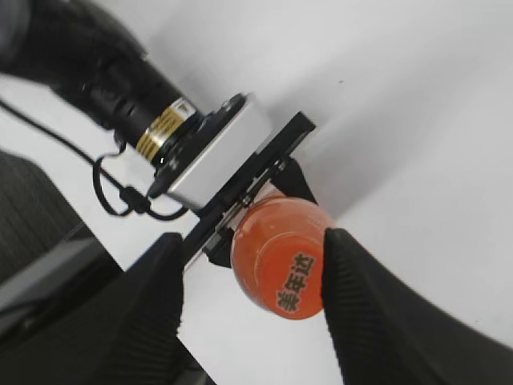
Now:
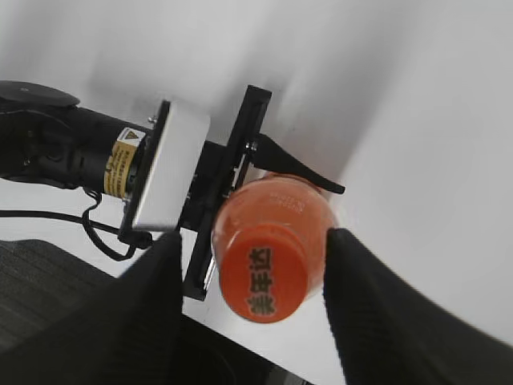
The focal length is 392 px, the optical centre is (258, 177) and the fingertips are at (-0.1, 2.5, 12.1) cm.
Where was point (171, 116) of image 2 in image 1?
[244, 112]
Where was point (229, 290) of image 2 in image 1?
[264, 280]
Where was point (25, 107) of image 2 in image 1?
[112, 40]
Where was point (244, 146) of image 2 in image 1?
[273, 162]
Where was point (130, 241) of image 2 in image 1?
[132, 203]
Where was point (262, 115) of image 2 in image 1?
[298, 141]
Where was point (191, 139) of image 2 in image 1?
[249, 139]
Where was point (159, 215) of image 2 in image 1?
[194, 192]
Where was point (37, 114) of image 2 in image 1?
[116, 50]
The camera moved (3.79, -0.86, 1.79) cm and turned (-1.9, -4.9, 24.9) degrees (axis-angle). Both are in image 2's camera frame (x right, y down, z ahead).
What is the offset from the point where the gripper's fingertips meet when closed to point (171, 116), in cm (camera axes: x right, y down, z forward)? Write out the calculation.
Same point in image 1: (244, 112)
Lens distortion: small
Corrected for the turn = (244, 112) rotated by (1.9, 4.9, -24.9) degrees = (248, 104)
Parallax in x = 248 - 171 = 77 px
Pixels from centre = 248 - 258 = -10 px
Depth = (focal length * move right - pixels from centre * move ahead) / parallax = (392 * 3.79 - (-10) * 1.79) / 77 = (1485.68 - (-17.9)) / 77 = 1503.58 / 77 = 19.5 cm
Right of the camera = (x - centre x) * depth / focal length = (171 - 258) * 19.5 / 392 = -4.3 cm
Down from the camera = (y - centre y) * depth / focal length = (116 - 177) * 19.5 / 392 = -3.0 cm
From the fingertips = (right, down, depth) - fingertips = (-4.3, -3.0, 19.5) - (-0.1, 2.5, 12.1) = (-4.2, -5.5, 7.4) cm
Between the fingers? no
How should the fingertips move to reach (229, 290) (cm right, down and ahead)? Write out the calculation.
Same point in image 1: (264, 280)
Lens distortion: small
Corrected for the turn = (264, 280) rotated by (1.9, 4.9, -24.9) degrees = (337, 248)
Parallax in x = 337 - 229 = 108 px
Pixels from centre = 337 - 258 = 79 px
Depth = (focal length * move right - pixels from centre * move ahead) / parallax = (392 * 3.79 - 79 * 1.79) / 108 = (1485.68 - 141.41) / 108 = 1344.27 / 108 = 12.4 cm
Right of the camera = (x - centre x) * depth / focal length = (229 - 258) * 12.4 / 392 = -0.9 cm
Down from the camera = (y - centre y) * depth / focal length = (290 - 177) * 12.4 / 392 = 3.6 cm
From the fingertips = (right, down, depth) - fingertips = (-0.9, 3.6, 12.4) - (-0.1, 2.5, 12.1) = (-0.8, 1.1, 0.3) cm
Between the fingers? maybe
